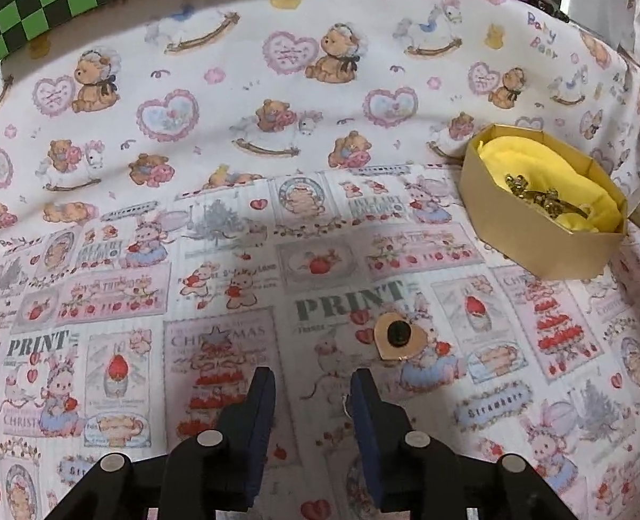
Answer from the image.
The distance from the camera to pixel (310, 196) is 0.202 m.
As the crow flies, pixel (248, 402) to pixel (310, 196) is 0.139 m.
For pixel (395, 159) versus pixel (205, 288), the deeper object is pixel (395, 159).
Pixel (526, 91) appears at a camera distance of 0.188 m.
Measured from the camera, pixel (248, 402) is 0.093 m away.
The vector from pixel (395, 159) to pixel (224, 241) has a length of 0.133 m.
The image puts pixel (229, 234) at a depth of 0.182 m.
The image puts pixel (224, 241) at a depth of 0.178 m.
